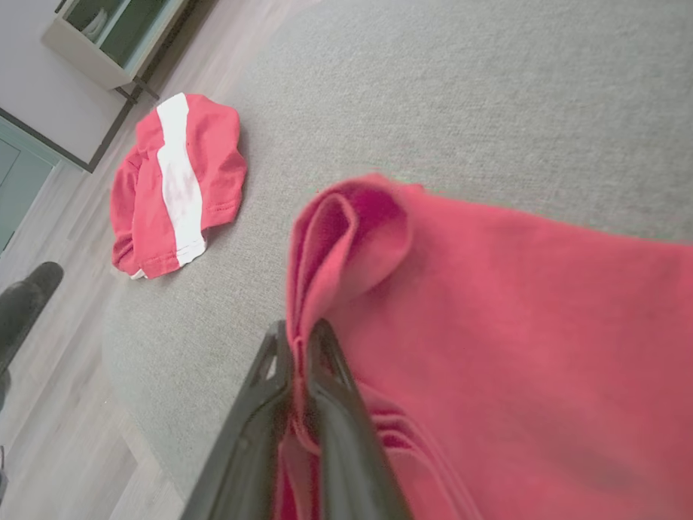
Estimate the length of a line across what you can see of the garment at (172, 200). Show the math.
Physical span: about 18.4 cm
Edge pixels: (140, 277), (214, 103)
Span in pixels = sqrt((214 - 140)^2 + (277 - 103)^2) = 189 px
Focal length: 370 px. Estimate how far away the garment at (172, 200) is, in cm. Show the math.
Distance = focal length * physical span / span in pixels = 370 * 18.4 / 189 = 36.0 cm
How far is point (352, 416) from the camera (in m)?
0.07
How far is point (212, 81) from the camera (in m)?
1.53
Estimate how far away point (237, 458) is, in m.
0.06
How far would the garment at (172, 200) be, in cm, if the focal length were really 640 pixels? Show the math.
Distance = focal length * physical span / span in pixels = 640 * 18.4 / 189 = 62.3 cm
